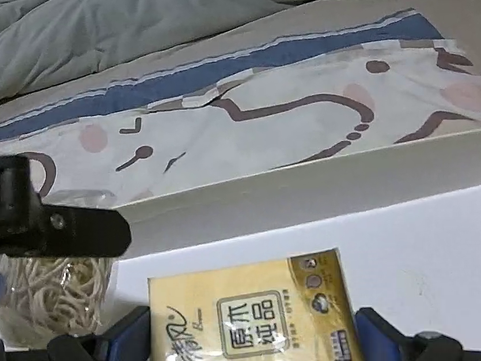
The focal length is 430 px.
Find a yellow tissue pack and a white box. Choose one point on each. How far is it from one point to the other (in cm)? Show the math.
Yellow tissue pack: pixel (263, 332), depth ≈ 12.2 cm
White box: pixel (455, 233), depth ≈ 26.3 cm
Difference in the image plane ≈ 13.0 cm
Depth difference = 26.3 − 12.2 = 14.1 cm
Straight-line distance = √(difference in the image plane² + depth difference²) = √(13.0² + 14.1²) = 19.2 cm
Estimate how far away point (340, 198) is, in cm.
28.5
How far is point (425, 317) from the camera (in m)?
0.228
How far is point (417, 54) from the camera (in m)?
0.401
